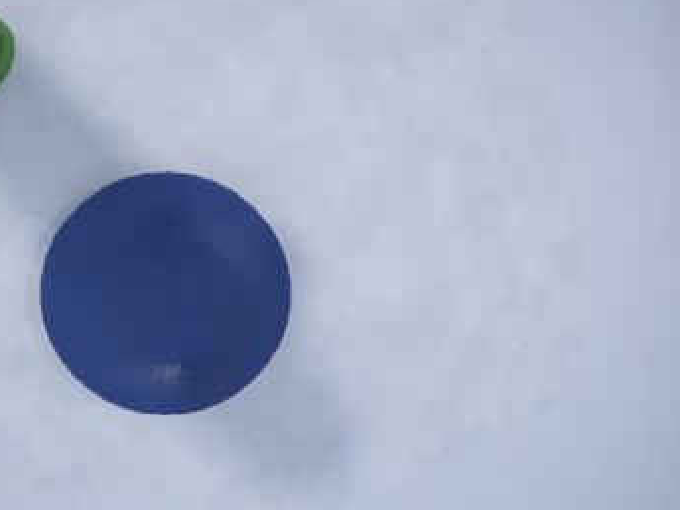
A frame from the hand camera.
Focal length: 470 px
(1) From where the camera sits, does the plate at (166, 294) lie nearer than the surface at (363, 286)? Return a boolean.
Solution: true
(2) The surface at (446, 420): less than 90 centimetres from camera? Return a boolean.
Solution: true
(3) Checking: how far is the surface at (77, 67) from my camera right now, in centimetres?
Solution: 34 centimetres
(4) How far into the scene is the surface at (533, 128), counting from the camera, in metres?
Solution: 0.50 metres
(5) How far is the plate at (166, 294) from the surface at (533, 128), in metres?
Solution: 0.43 metres
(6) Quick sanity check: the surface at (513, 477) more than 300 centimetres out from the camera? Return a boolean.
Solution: false
